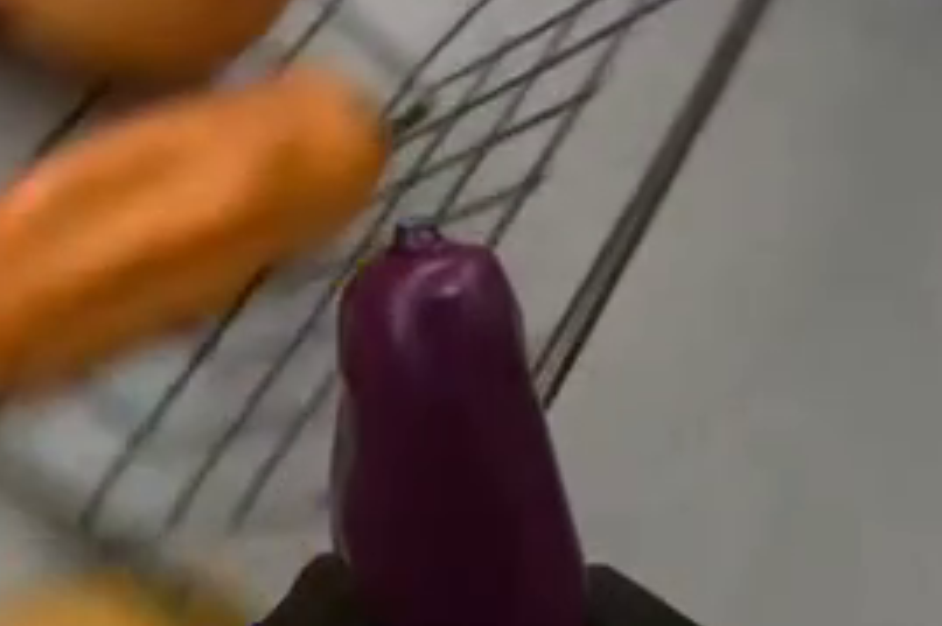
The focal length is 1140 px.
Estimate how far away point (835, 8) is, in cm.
41.2
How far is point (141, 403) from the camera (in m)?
0.256
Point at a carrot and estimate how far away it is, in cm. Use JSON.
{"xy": [127, 225], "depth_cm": 22.0}
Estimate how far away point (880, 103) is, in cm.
41.4
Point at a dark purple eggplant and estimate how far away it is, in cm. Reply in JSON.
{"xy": [456, 498], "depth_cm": 8.3}
